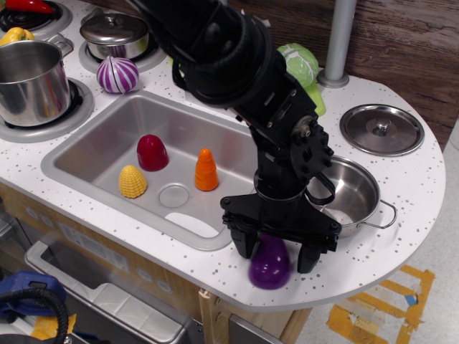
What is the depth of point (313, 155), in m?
0.30
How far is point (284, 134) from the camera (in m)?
0.27
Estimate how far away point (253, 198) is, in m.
0.38
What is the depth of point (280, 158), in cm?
29.7
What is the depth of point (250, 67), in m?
0.21
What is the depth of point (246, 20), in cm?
21.6
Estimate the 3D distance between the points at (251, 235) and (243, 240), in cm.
2.1
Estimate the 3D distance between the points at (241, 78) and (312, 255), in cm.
20.4
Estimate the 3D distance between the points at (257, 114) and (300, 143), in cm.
4.1
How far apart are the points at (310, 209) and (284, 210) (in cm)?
3.6
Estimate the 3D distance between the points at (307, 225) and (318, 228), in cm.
0.9
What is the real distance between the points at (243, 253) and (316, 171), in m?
0.13
